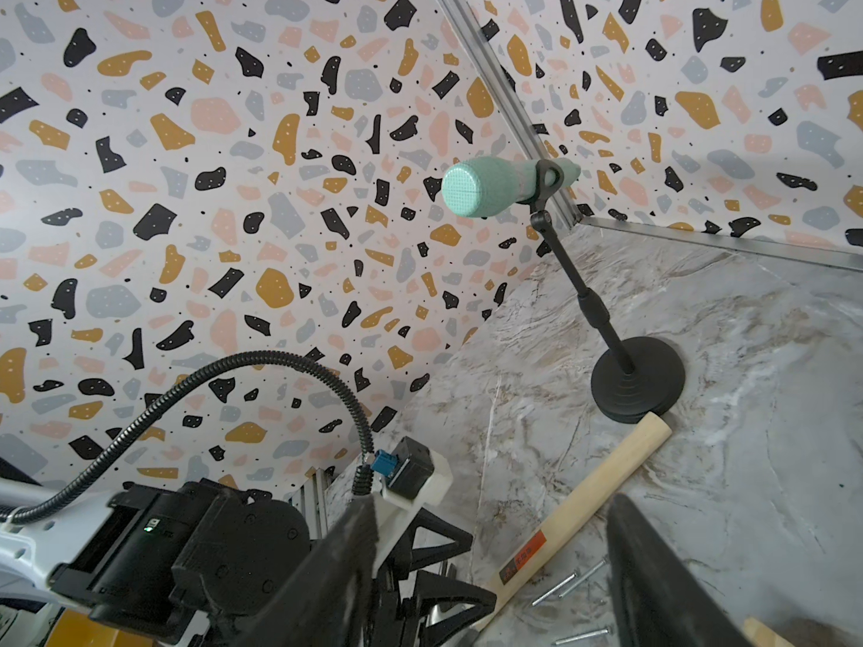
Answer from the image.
the black stand at x=638, y=376 left-right relation to gripper: right
the orange-and-black label at x=536, y=540 left-right relation to gripper: right
the orange-and-black label at x=536, y=540 depth along approach from the jaw tips: 20.3 cm
